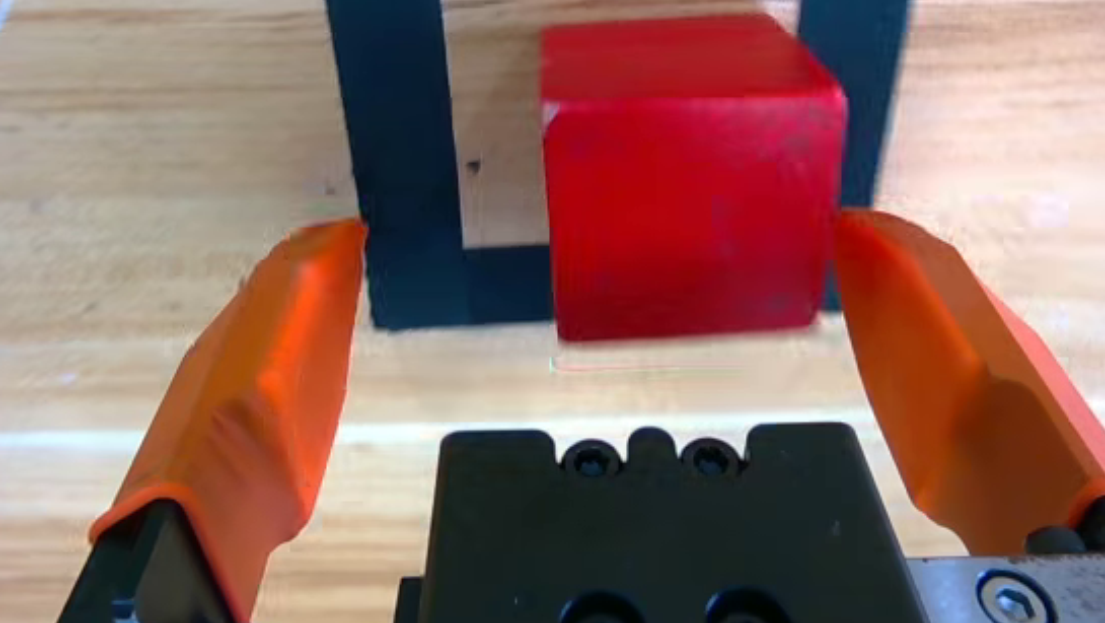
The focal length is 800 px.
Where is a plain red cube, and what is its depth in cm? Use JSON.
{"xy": [696, 132], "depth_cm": 10.5}
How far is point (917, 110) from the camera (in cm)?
14.8
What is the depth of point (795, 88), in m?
0.10
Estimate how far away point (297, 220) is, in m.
0.16
